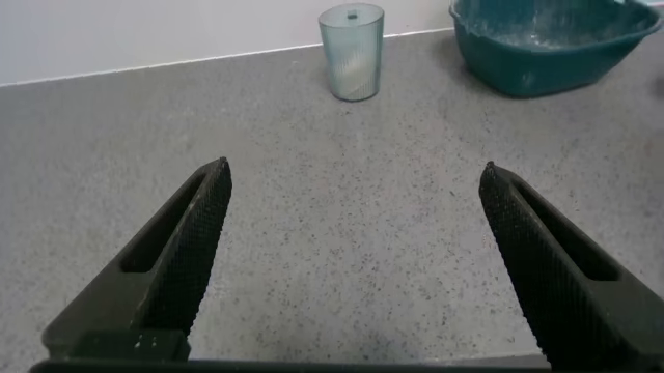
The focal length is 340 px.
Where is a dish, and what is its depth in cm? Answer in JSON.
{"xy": [540, 57], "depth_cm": 36.7}
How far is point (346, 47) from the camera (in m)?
0.420
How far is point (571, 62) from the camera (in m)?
0.376
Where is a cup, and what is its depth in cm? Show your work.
Position in the image: (351, 51)
Edges: (325, 52), (381, 52)
Span in the image = 381 - 325 = 56 px
Physical span ~ 7.3 cm
Distance = focal length * physical span / span in the image = 340 * 7.3 / 56 = 44.3 cm
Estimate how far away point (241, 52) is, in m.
0.640
